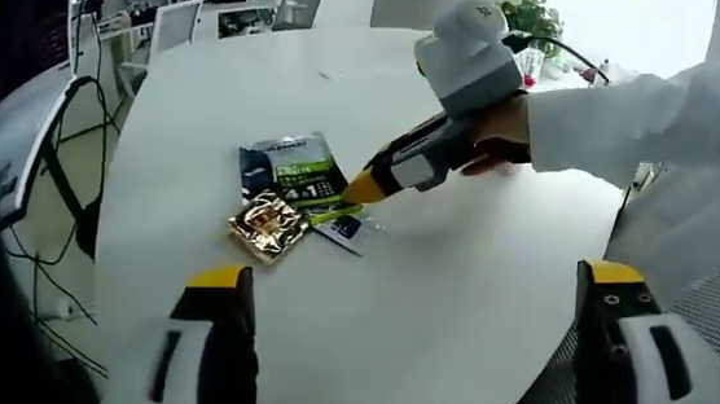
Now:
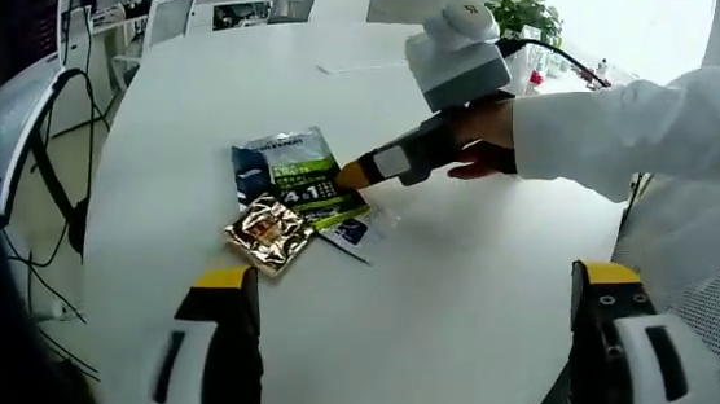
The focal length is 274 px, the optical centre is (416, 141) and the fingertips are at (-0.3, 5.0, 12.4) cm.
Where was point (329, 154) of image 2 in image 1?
[330, 156]
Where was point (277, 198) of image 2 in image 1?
[278, 195]
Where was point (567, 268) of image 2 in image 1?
[571, 266]
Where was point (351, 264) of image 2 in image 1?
[346, 257]
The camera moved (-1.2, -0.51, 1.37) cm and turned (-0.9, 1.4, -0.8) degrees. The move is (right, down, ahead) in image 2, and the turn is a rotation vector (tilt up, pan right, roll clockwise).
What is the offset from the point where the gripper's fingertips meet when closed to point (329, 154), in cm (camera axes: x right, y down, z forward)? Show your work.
Same point in image 1: (330, 156)
Lens distortion: small
Corrected for the turn = (330, 156) rotated by (0.9, -1.4, 0.8) degrees = (322, 151)
Disparity in x = 322 − 329 = -7 px, too small to triangulate
Estimated depth ≈ 30.8 cm
Right of the camera ≈ -10.2 cm
Down from the camera ≈ 1.5 cm
From the fingertips = (right, down, depth) − fingertips = (-10.2, 1.5, 30.8) − (-0.3, 5.0, 12.4) = (-9.9, -3.5, 18.4) cm
Between the fingers? no
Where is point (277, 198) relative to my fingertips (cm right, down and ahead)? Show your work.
Same point in image 1: (278, 195)
Lens distortion: too large to triangulate
Estimated depth ≈ 23.0 cm
Right of the camera ≈ -13.1 cm
Down from the camera ≈ 5.4 cm
From the fingertips = (right, down, depth) − fingertips = (-13.1, 5.4, 23.0) − (-0.3, 5.0, 12.4) = (-12.8, 0.4, 10.6) cm
Between the fingers? no
